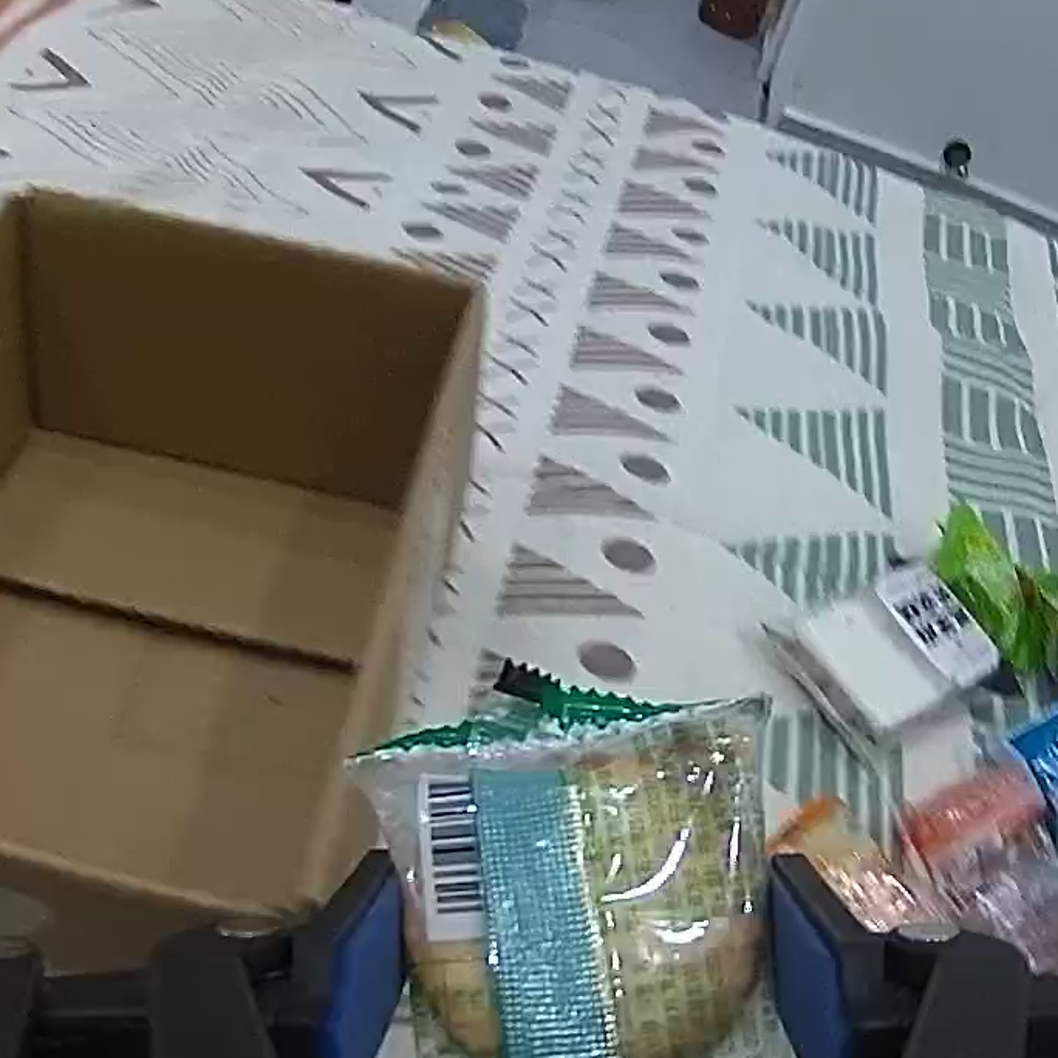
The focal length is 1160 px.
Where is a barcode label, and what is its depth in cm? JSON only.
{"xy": [453, 866], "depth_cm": 13.4}
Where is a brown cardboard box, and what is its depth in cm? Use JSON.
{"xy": [50, 636], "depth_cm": 31.2}
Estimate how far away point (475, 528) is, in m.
0.39
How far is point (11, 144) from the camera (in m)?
0.49
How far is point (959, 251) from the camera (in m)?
0.62
